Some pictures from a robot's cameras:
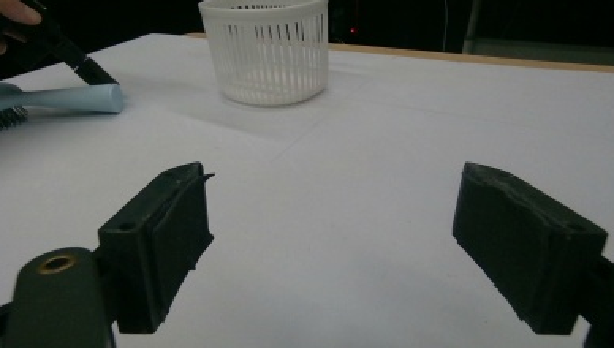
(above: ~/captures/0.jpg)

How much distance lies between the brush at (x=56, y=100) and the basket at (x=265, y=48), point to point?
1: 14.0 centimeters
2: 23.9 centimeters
2
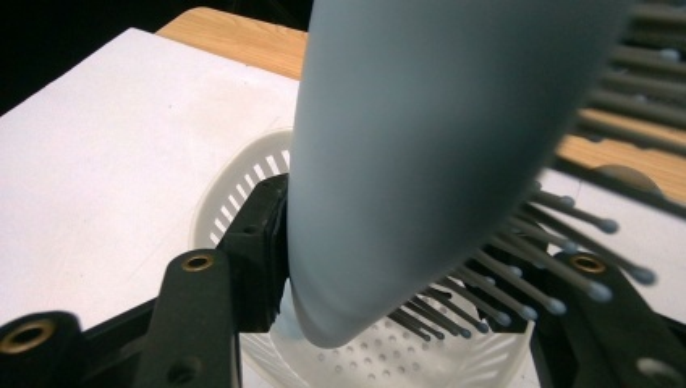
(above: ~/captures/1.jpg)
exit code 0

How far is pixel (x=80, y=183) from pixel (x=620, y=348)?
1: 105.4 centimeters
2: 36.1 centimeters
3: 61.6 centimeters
2
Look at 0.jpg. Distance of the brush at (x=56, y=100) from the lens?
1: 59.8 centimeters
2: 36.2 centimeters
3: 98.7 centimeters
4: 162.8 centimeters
2
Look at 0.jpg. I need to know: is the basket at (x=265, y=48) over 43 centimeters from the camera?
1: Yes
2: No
2
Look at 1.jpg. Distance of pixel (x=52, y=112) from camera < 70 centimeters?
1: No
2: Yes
2
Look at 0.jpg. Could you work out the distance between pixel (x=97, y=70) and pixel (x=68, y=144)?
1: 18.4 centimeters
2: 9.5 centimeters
2
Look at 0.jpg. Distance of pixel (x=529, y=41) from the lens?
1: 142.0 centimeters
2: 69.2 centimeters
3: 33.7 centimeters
1
